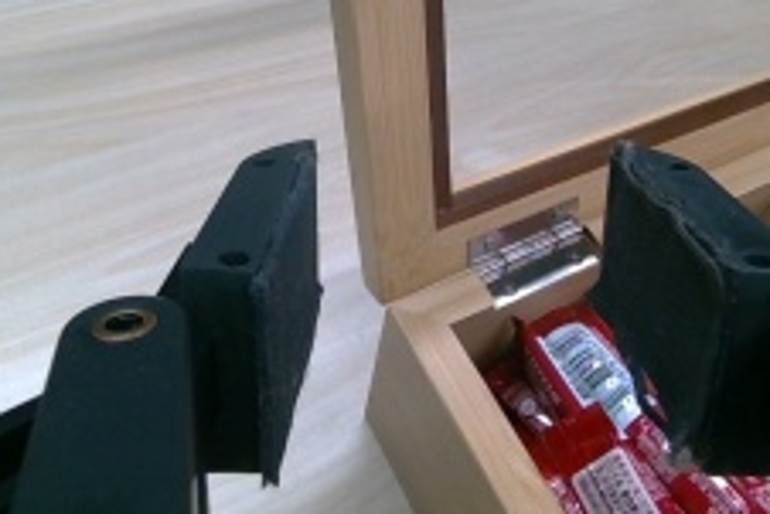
Estimate depth: the lid.
Somewhere near 8.4 in.
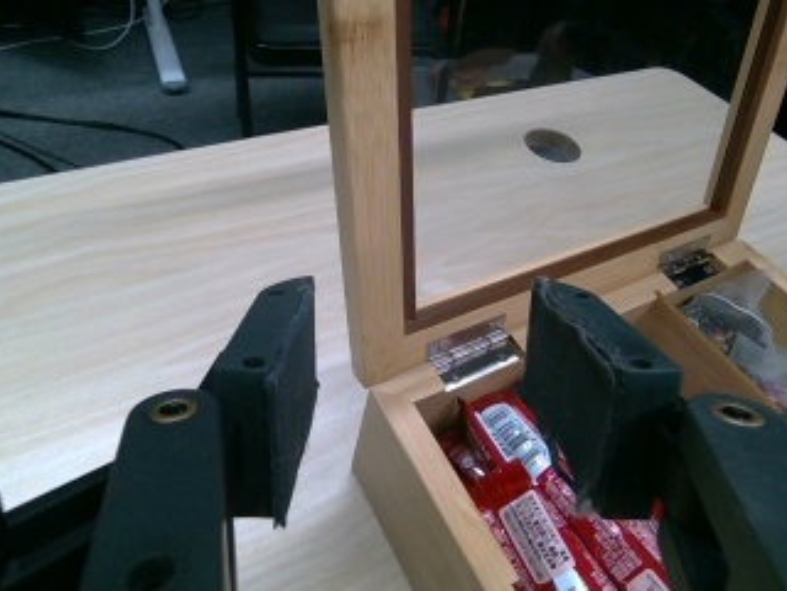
Estimate depth: the hinge near (x=478, y=350).
Somewhere near 8.5 in.
